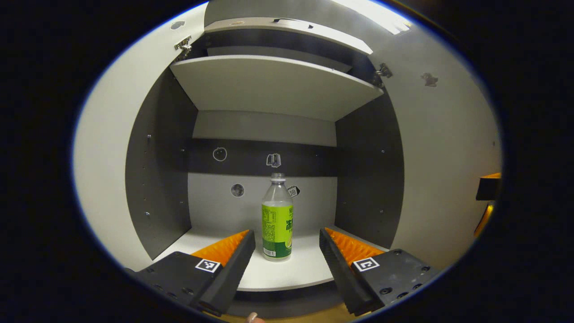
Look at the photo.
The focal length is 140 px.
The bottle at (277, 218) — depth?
approx. 237 millimetres

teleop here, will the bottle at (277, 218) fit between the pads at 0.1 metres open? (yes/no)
yes

